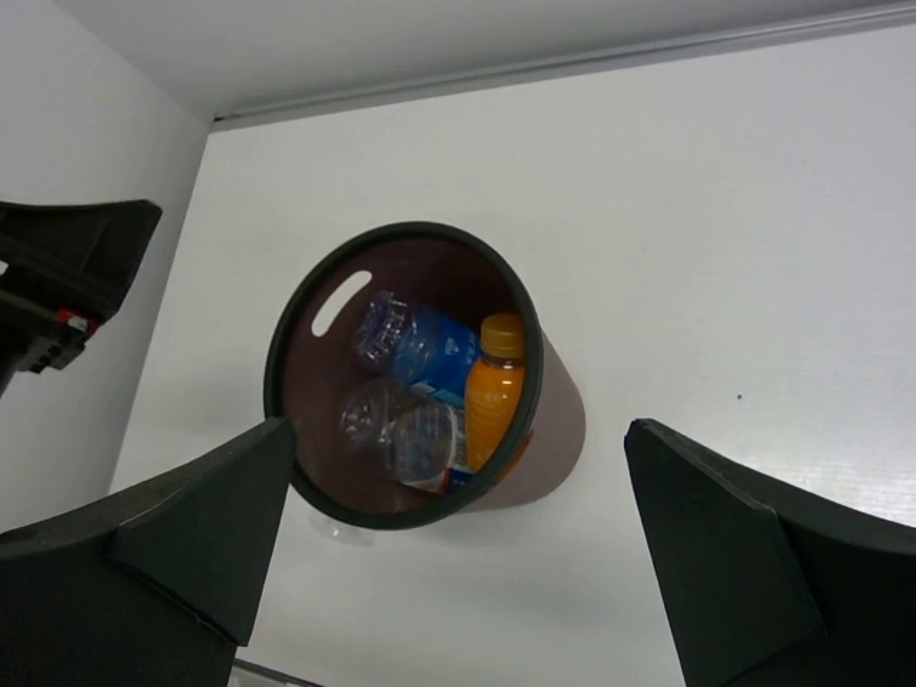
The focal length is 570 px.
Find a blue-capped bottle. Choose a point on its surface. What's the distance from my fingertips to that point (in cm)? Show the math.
Where the fingertips would meet: at (457, 432), depth ~ 14.9 cm
Blue-capped bottle: at (408, 342), depth ~ 41.3 cm
Ahead = object depth - fingertip depth = 41.3 - 14.9 = 26.4 cm
Right of the fingertips ~ -4.1 cm
Down from the fingertips ~ -2.7 cm
Straight-line distance = sqrt(ahead**2 + right**2 + down**2) = sqrt(26.4**2 + (-4.1)**2 + (-2.7)**2) = 26.9 cm
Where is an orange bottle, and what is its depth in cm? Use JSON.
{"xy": [497, 372], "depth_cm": 39.2}
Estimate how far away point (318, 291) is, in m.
0.395
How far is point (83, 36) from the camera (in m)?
0.806
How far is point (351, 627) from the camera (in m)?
0.571
